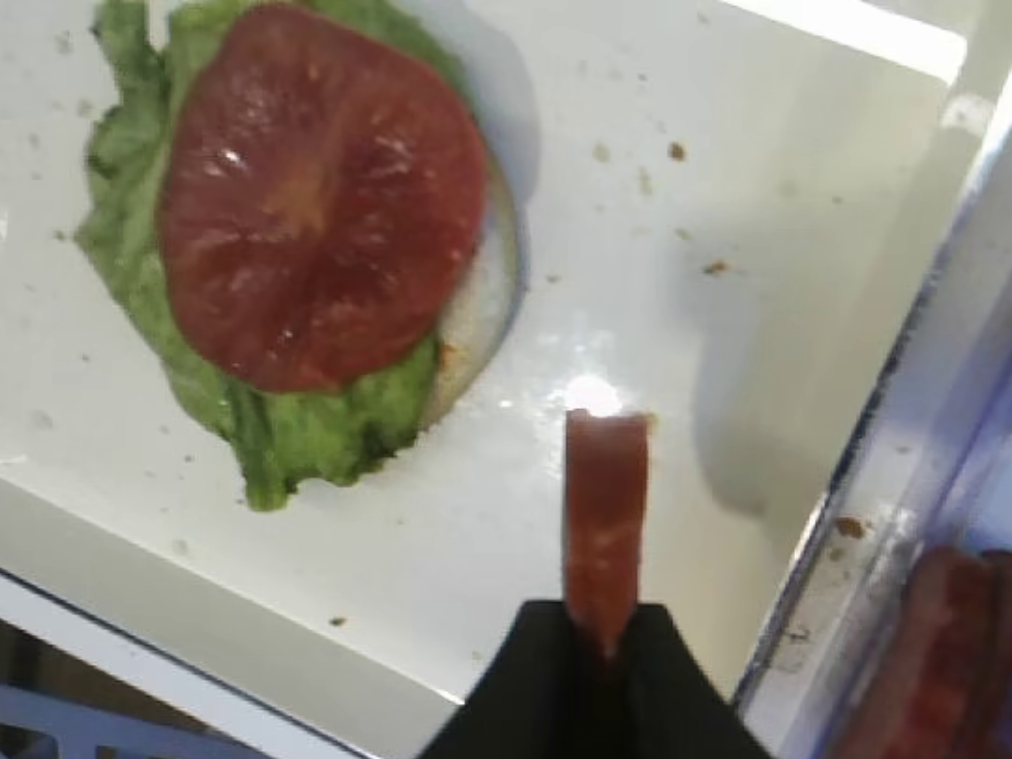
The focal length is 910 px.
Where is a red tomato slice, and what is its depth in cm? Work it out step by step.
Pixel: (323, 205)
Endpoints: (232, 371), (392, 51)
Span in the image = √((392 − 232)² + (371 − 51)²) = 358 px
Physical span ≈ 7.9 cm
Distance = focal length × physical span / span in the image = 910 × 7.9 / 358 = 20.1 cm
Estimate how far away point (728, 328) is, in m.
0.210
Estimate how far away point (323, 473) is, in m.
0.230
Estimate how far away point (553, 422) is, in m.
0.226
